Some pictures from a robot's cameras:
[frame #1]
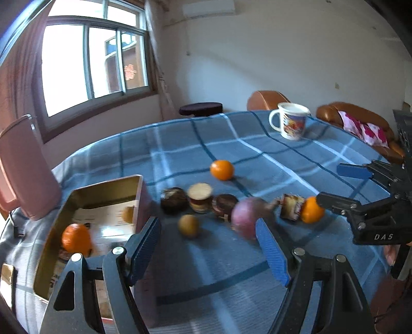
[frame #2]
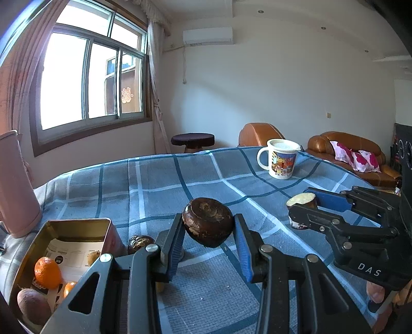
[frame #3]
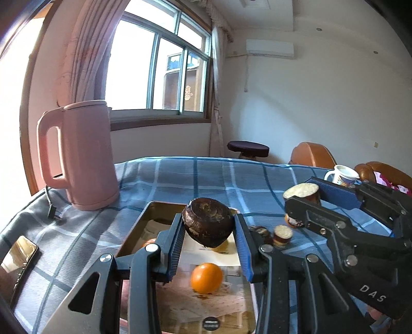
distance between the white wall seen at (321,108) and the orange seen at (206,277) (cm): 272.9
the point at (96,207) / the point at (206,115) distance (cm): 228.8
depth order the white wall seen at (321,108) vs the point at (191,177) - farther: white wall seen at (321,108)
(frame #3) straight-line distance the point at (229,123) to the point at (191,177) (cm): 241.7
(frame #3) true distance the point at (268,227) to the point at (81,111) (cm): 41.5
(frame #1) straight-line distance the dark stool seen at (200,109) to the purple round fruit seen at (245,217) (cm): 202.9
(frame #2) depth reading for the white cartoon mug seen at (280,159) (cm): 39.0
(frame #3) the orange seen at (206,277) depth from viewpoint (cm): 14.5
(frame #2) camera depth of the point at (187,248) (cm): 20.5
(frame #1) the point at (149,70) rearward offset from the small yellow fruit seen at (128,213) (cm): 162.7
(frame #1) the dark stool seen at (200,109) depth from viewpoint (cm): 195.1
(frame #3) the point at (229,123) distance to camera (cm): 260.3
